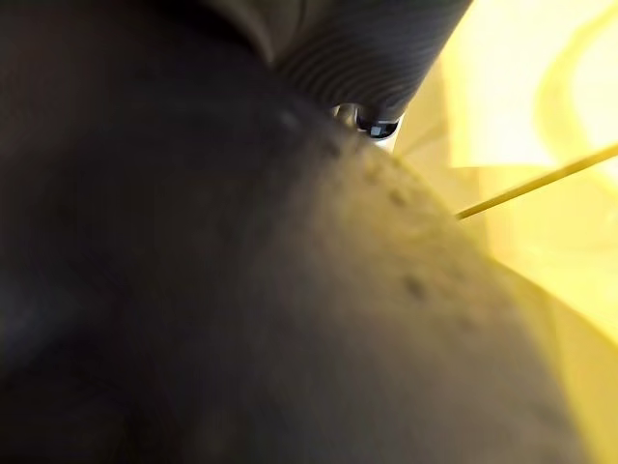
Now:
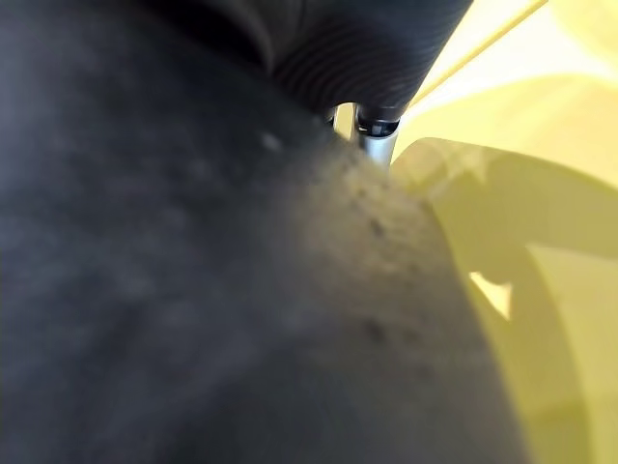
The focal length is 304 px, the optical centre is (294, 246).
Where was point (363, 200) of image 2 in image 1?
moved
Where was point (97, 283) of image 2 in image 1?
out of view
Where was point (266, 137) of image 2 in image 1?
on the gripper
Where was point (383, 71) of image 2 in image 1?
on the gripper
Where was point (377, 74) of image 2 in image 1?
on the gripper
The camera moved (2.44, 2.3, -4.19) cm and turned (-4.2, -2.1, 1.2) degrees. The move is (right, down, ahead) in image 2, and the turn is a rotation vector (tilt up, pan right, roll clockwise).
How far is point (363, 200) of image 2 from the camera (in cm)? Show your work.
In image 1: it moved, so can't triangulate
Estimated depth ≈ 6.5 cm
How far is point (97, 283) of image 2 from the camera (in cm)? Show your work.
In image 1: out of view, so can't triangulate
Estimated depth ≈ 3.8 cm
